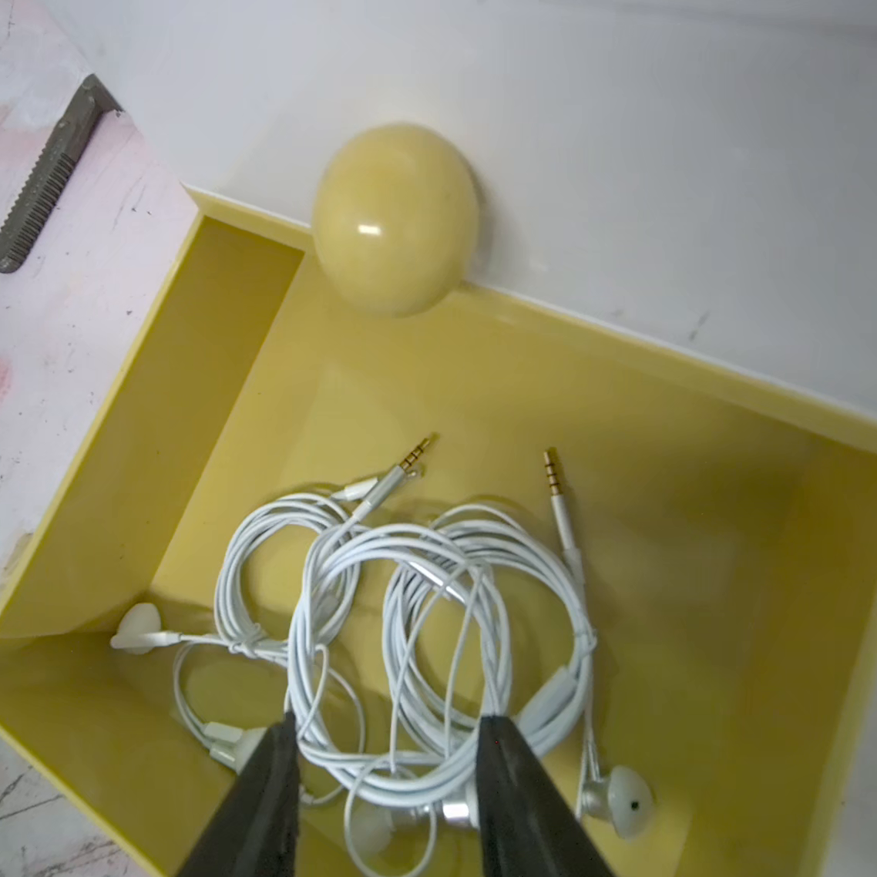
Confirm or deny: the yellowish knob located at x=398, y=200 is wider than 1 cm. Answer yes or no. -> Yes.
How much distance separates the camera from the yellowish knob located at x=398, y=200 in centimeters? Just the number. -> 7.9
